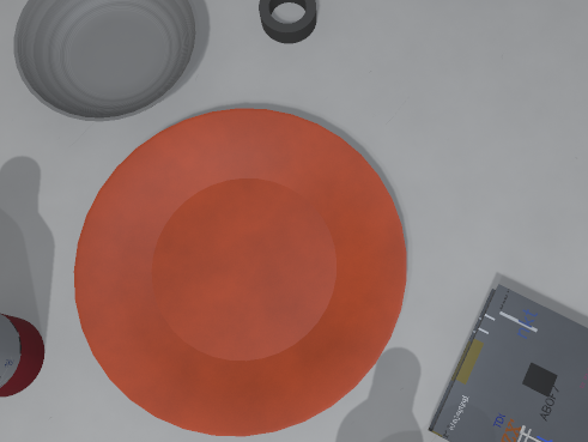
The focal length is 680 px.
I need the actual distance from the plate seen at (240, 272) to the bowl seen at (105, 38), not the on-screen one. (Unit: cm) Digits only.
23.7
Distance of the plate seen at (240, 272) from the lens in cm? Digits only.
53.9
In this picture, how far from the camera is the point at (42, 12) in cm? Digits only.
58.6
